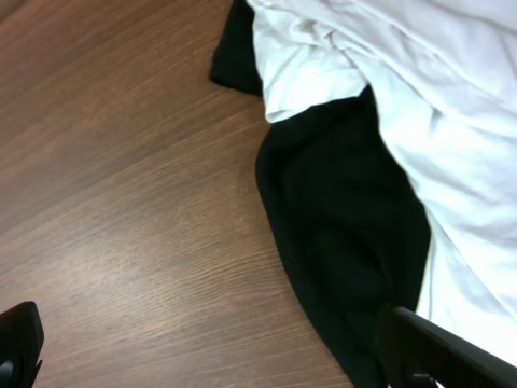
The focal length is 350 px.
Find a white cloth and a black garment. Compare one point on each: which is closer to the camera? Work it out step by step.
White cloth: pixel (458, 59), depth: about 21.5 cm
Black garment: pixel (343, 205), depth: about 24.3 cm
Depths: 21.5 < 24.3
Closer to the camera: white cloth
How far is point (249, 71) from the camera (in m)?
0.28
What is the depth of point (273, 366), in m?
0.27
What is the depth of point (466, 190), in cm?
21.9
